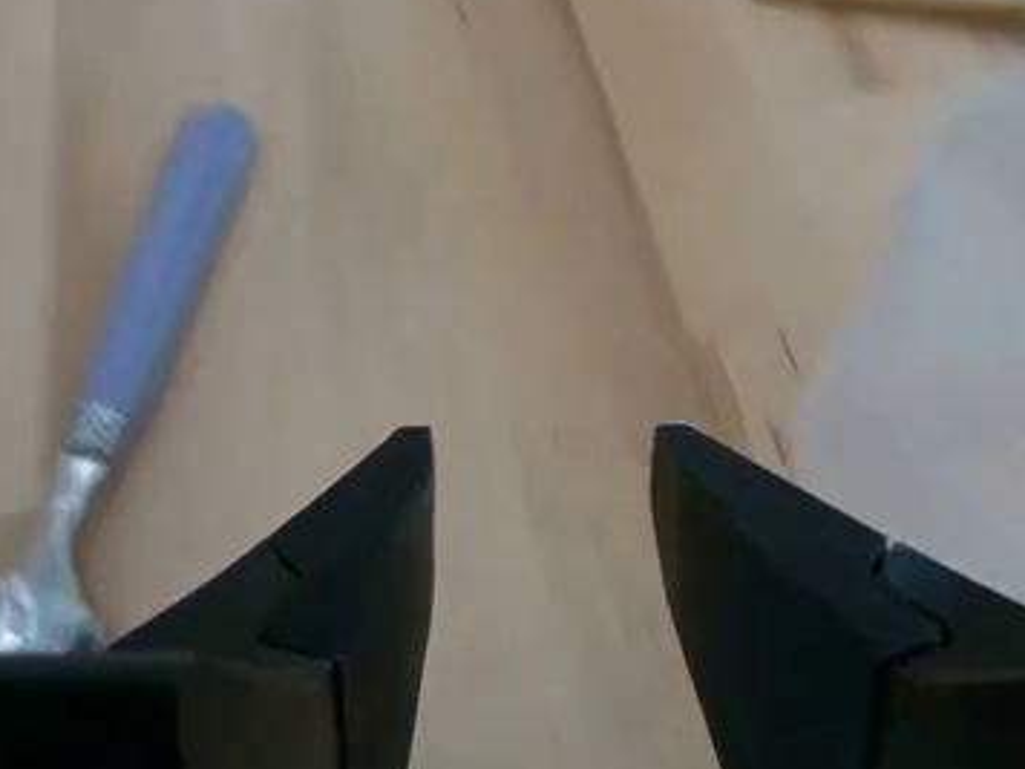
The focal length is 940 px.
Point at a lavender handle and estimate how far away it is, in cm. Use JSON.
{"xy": [217, 139], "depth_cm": 22.4}
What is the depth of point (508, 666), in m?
0.170
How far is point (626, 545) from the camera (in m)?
0.183
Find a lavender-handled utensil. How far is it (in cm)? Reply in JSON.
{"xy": [24, 614], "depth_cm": 15.8}
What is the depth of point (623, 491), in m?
0.190
